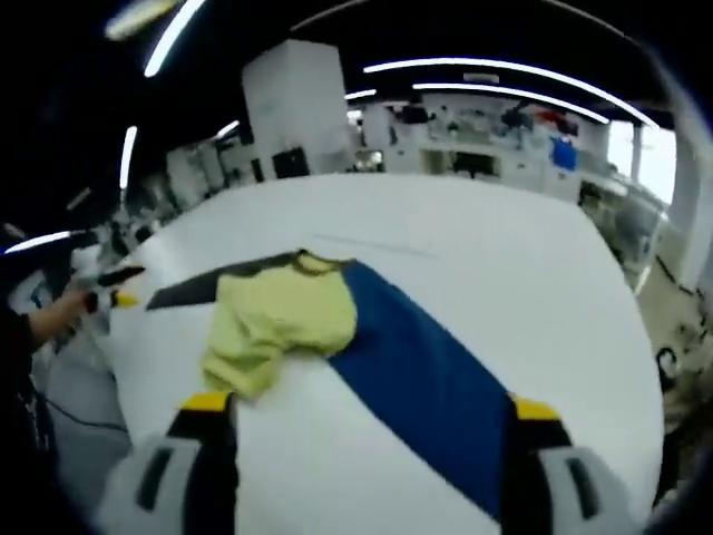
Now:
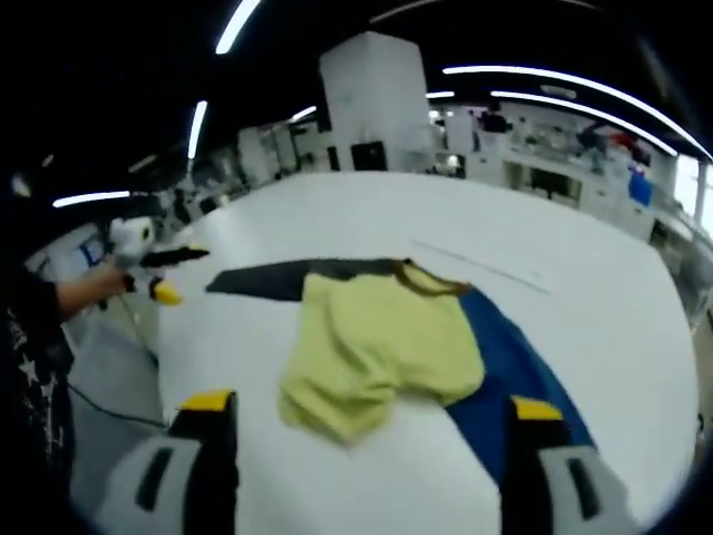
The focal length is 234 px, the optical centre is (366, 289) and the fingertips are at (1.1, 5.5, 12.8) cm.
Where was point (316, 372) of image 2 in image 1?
[221, 345]
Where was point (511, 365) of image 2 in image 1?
[387, 318]
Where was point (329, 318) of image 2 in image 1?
[234, 307]
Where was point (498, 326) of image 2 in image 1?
[377, 289]
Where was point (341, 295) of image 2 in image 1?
[244, 287]
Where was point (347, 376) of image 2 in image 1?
[245, 346]
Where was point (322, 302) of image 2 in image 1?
[230, 296]
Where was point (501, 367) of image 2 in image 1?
[376, 321]
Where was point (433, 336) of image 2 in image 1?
[317, 305]
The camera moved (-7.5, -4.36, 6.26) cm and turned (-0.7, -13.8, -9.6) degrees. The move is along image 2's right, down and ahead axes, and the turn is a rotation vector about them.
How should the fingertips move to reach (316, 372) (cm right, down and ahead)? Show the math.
Match in image 1: (221, 345)
Lens distortion: large, but it mostly cancels out here
Without the rotation = (221, 345) rotated by (0.7, 13.8, 9.6) degrees = (284, 318)
Parallax in y = 318 - 372 = -54 px
Pixels from centre = 318 - 289 = 29 px
Depth = (focal length × move down - pixels from centre × move ahead) / parallax = (234 × (-4.36) - 29 × 6.26) / (-54) = (-1020.24 - 181.54) / (-54) = -1201.78 / (-54) = 22.3 cm
Right of the camera ≈ -5.0 cm
Down from the camera ≈ 8.4 cm
From the fingertips = (right, down, depth) - fingertips = (-5.0, 8.4, 22.3) - (1.1, 5.5, 12.8) = (-6.1, 2.9, 9.5) cm
Would closing now pinch that exact spot? no
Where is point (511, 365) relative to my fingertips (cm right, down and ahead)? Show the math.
Match in image 1: (387, 318)
Lens distortion: too large to triangulate
Depth by eye ≈ 22.0 cm
Right of the camera ≈ 16.6 cm
Down from the camera ≈ 8.7 cm
From the fingertips = (right, down, depth) - fingertips = (16.6, 8.7, 22.0) - (1.1, 5.5, 12.8) = (15.5, 3.2, 9.2) cm
Would closing now pinch that exact spot? no
